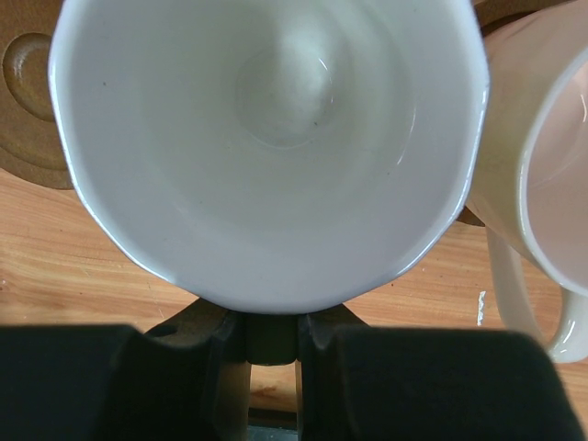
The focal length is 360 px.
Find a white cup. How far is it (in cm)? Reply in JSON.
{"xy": [267, 147], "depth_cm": 12.6}
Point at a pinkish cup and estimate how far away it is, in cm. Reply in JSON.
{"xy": [542, 166], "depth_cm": 17.3}
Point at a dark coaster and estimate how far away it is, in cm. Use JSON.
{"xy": [33, 93], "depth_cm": 17.6}
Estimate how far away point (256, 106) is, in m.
0.125
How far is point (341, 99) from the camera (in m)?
0.115
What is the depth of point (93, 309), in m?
0.234
